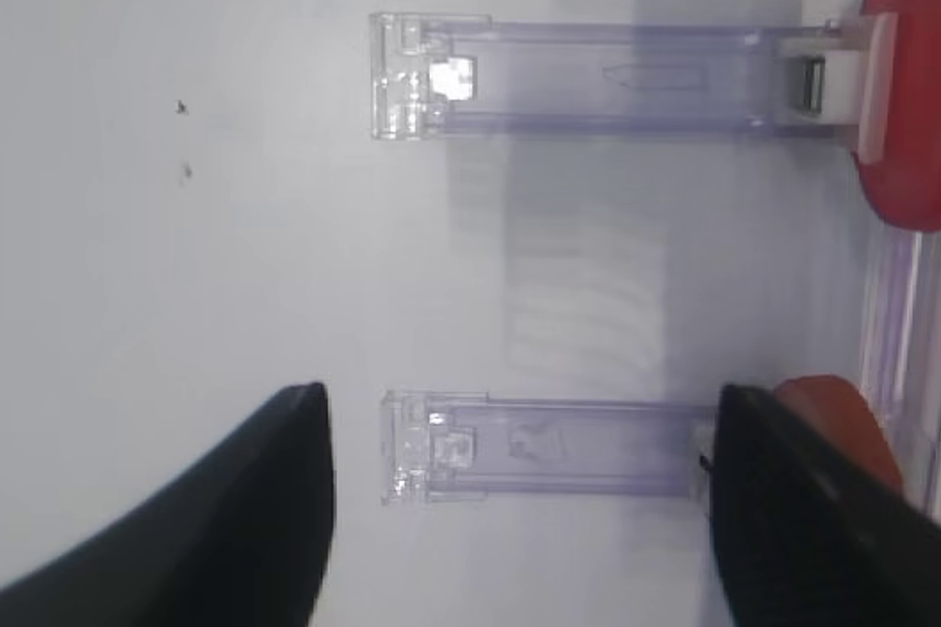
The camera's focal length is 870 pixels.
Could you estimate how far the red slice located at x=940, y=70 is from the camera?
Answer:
Approximately 20.7cm
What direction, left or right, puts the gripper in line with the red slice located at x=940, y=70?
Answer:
Right
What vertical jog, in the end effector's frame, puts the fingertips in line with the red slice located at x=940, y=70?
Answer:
Up 2.7cm
